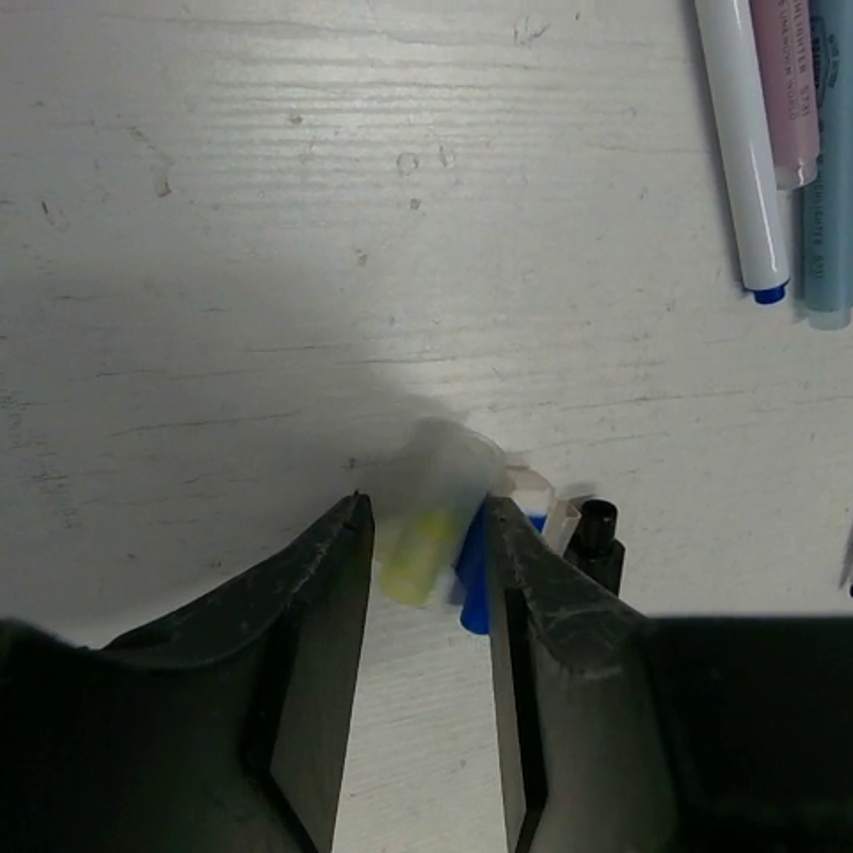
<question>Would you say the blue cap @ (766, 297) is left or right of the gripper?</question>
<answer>right</answer>
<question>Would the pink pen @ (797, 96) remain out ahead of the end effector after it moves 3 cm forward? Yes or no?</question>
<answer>Yes.</answer>
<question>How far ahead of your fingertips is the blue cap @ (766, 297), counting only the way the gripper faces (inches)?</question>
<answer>1.8</answer>
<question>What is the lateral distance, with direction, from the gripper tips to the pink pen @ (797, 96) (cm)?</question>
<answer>right by 7.5</answer>
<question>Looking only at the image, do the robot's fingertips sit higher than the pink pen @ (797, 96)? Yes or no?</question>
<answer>No.</answer>
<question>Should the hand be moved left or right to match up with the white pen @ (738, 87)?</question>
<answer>right</answer>
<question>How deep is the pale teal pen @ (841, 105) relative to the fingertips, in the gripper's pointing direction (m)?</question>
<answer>0.064</answer>
